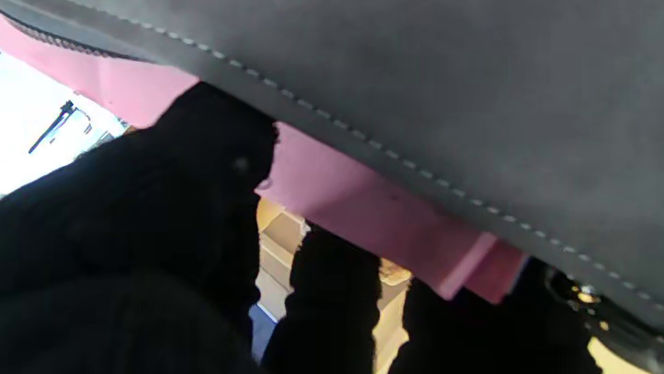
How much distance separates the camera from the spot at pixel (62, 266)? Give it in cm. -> 6.1 cm
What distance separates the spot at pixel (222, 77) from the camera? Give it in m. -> 0.098 m
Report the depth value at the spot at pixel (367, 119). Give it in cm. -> 9.5 cm
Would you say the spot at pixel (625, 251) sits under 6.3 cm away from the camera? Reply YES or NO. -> NO
